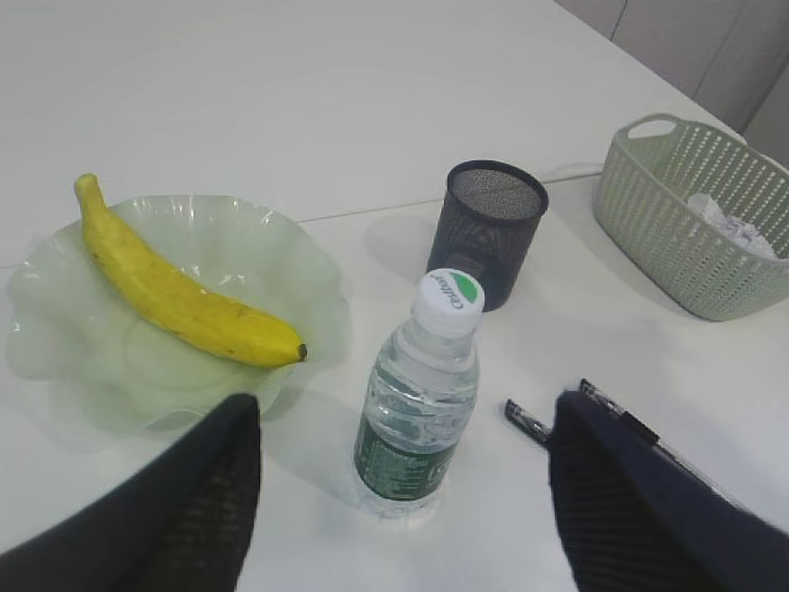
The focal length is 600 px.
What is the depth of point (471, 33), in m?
0.972
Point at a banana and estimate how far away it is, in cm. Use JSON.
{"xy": [220, 326], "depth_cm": 41.9}
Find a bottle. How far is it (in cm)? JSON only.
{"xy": [421, 400], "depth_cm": 30.3}
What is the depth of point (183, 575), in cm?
8.2
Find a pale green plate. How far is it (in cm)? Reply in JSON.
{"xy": [78, 338], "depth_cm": 42.0}
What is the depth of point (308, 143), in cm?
67.3
